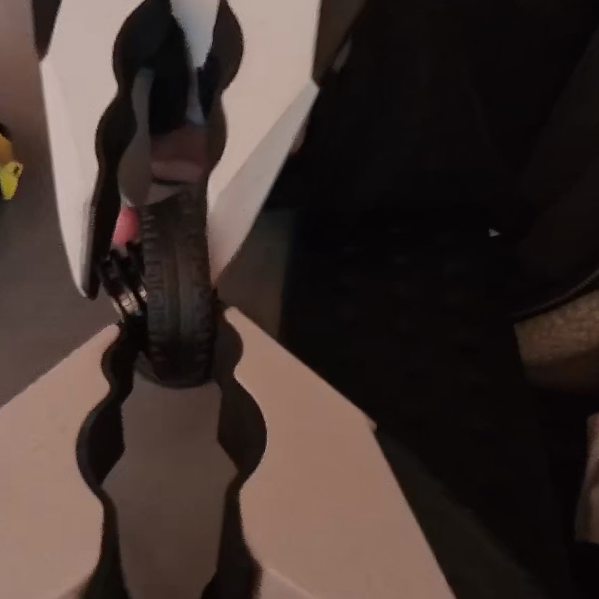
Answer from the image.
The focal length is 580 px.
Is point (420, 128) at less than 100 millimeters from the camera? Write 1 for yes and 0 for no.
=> 0
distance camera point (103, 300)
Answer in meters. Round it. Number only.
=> 0.24
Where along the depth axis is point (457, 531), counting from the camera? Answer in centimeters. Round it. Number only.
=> 8
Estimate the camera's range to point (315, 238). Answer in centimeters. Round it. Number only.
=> 29
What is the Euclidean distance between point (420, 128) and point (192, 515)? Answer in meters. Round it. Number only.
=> 0.19
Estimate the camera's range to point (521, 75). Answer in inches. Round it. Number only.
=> 11
